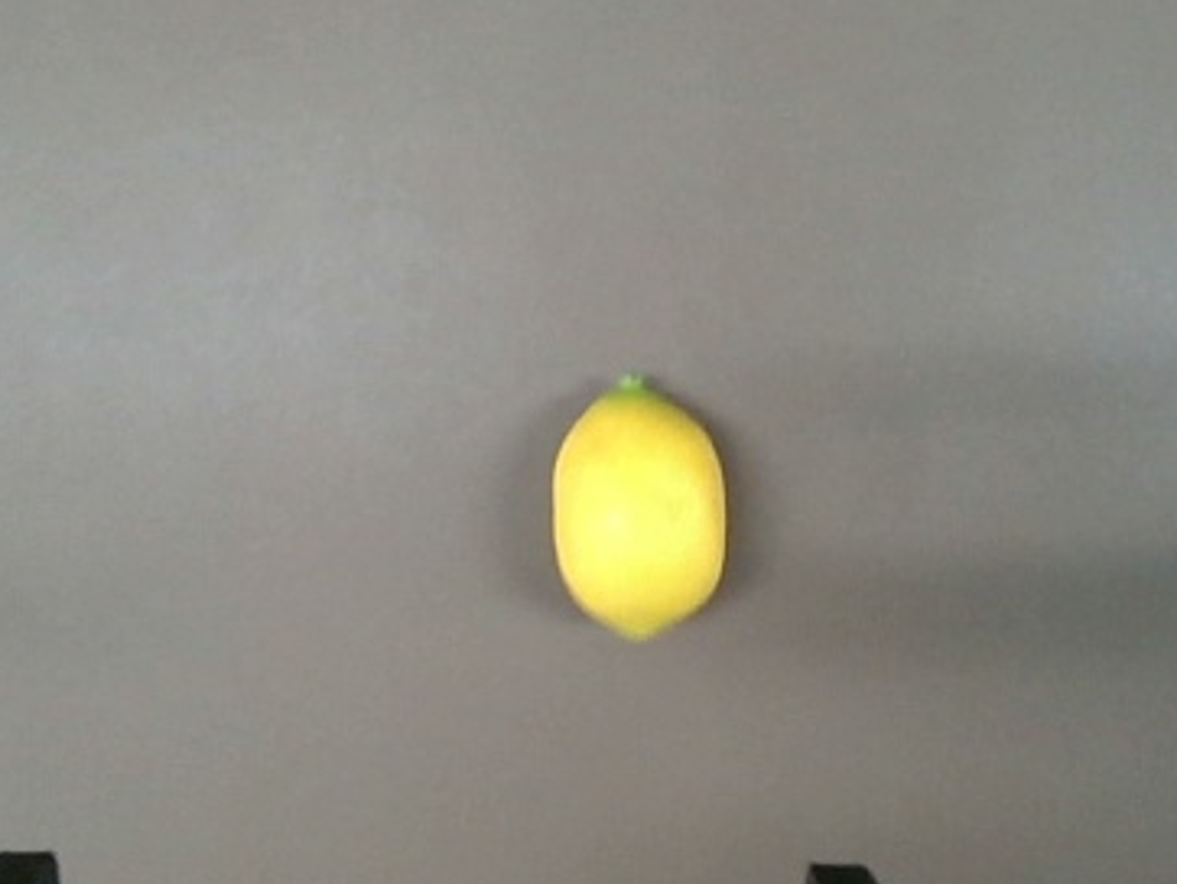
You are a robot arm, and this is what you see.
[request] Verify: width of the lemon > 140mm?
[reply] No.
